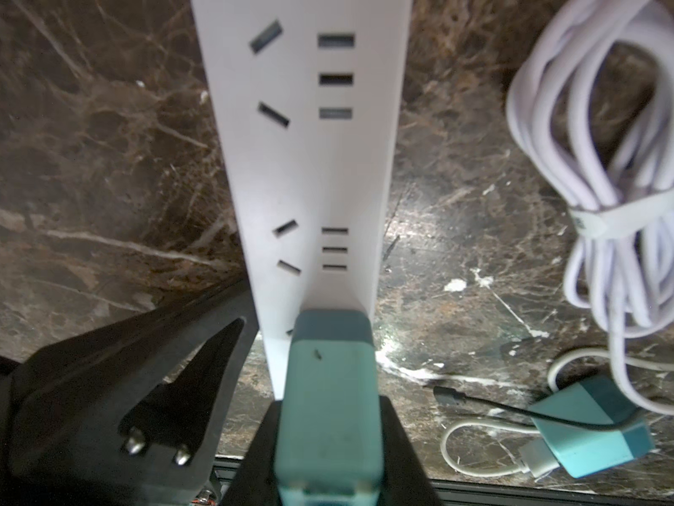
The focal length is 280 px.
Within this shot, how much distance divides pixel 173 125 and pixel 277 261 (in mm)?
59

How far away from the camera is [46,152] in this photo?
0.103 m

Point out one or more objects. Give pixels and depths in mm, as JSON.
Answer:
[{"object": "power strip", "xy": [303, 154], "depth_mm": 68}, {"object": "teal plug", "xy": [328, 372], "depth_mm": 79}]

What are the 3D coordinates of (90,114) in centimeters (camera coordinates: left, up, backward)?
(8.5, 4.5, -9.5)

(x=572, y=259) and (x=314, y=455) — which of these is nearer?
(x=314, y=455)

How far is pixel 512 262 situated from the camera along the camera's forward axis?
123 millimetres

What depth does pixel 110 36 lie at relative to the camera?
8.2 centimetres

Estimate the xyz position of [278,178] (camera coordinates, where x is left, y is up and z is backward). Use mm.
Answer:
(15, 18, -72)

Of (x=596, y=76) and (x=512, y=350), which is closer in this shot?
(x=596, y=76)

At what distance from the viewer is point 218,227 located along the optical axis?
119 millimetres

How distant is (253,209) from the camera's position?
3.07 inches

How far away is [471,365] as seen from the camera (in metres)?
0.165

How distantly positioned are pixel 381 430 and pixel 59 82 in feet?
0.466

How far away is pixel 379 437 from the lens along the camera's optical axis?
69 mm

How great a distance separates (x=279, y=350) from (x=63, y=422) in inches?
2.51

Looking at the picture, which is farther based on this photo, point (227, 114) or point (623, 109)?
point (623, 109)

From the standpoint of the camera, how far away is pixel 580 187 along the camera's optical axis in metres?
0.088

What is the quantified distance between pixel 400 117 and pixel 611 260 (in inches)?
3.35
